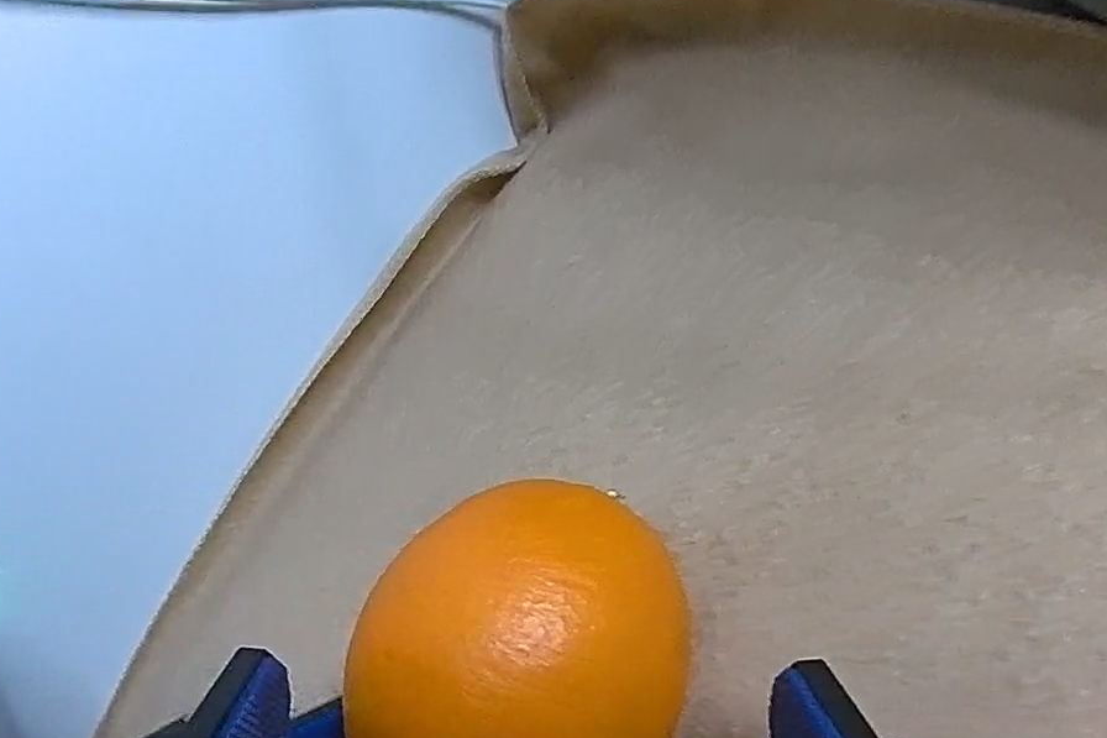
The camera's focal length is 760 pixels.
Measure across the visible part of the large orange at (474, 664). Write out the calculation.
Physical size ~ 6.3 cm
Opposite edges: (345, 663), (692, 668)
Size in pixels = sqrt((692 - 345)**2 + (668 - 663)**2) = 347 px
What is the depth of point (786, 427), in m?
0.157
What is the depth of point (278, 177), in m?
0.216
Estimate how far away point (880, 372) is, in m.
0.147
